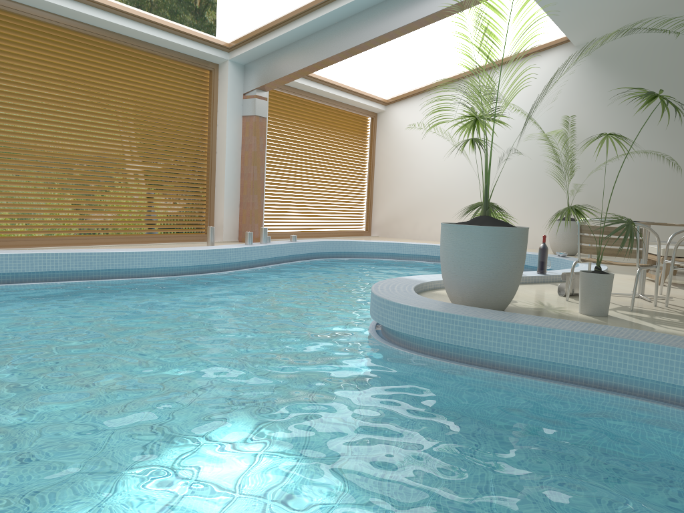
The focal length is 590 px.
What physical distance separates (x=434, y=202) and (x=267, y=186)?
4.16 metres

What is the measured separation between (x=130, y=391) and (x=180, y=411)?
41 centimetres

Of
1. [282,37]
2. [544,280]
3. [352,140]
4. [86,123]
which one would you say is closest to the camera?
[544,280]

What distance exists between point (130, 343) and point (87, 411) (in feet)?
4.37

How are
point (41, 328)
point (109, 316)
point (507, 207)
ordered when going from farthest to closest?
point (507, 207), point (109, 316), point (41, 328)

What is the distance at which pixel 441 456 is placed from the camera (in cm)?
242

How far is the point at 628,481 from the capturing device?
2.27m

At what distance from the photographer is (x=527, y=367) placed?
12.2 ft

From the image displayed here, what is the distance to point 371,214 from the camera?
14.6 m

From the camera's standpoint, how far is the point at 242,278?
7.57m

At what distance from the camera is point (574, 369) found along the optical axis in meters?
3.57

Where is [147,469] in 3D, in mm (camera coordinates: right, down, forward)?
(-715, 786, 2181)

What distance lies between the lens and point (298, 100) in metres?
12.3

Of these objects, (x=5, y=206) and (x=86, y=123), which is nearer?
(x=5, y=206)

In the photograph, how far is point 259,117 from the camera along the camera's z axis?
10.2m

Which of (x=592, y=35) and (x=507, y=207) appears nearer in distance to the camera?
(x=592, y=35)

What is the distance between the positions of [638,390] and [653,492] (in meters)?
1.31

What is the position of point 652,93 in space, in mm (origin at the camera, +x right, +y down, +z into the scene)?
(2153, -1133, 4111)

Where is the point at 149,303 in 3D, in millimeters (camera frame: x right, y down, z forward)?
(-1793, 440, 5532)

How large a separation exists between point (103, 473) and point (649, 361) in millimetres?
2788

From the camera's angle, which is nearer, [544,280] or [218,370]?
[218,370]

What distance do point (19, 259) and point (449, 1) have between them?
6.30 metres

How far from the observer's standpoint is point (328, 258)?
35.6 ft
